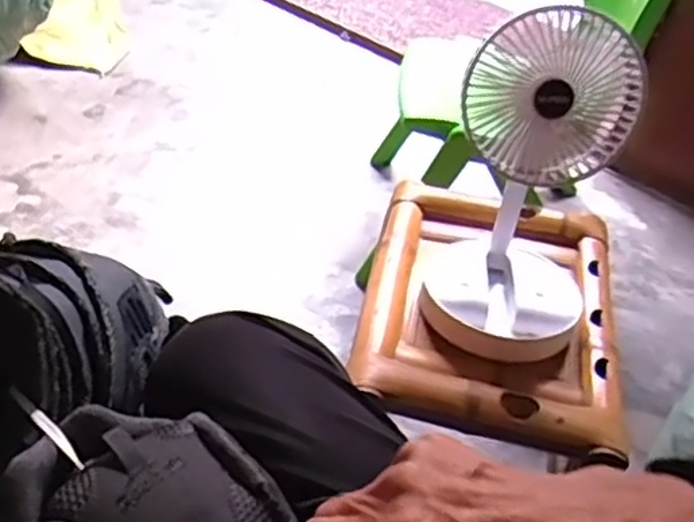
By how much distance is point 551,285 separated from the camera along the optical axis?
34.86 inches

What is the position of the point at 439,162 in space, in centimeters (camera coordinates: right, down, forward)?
(13.8, -14.8, 121.7)

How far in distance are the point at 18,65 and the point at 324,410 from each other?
154.6 cm

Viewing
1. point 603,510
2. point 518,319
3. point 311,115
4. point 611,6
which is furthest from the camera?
point 311,115

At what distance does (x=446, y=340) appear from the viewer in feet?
2.723

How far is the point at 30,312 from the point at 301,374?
0.155 m

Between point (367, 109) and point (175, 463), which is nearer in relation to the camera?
point (175, 463)

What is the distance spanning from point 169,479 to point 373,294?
1.806 ft

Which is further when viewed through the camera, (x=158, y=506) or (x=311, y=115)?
(x=311, y=115)

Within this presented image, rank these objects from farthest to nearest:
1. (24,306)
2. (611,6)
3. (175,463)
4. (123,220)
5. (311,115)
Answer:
1. (311,115)
2. (611,6)
3. (123,220)
4. (24,306)
5. (175,463)

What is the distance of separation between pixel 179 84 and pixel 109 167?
1.224ft

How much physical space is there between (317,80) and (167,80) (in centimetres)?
34.5

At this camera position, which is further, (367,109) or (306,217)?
(367,109)

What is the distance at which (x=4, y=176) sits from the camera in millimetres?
1394

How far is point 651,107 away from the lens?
1.661 m

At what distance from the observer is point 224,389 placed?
0.434 meters

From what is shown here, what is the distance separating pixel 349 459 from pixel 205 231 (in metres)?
0.902

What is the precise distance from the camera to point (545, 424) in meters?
0.750

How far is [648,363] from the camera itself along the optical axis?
1.257m

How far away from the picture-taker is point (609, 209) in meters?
1.558

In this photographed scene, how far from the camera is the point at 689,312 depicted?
1.357 metres

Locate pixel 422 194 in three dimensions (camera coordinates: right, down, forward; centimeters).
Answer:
(9.4, -8.4, 102.3)

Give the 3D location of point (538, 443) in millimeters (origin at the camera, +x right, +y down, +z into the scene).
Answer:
(177, 171, 752)
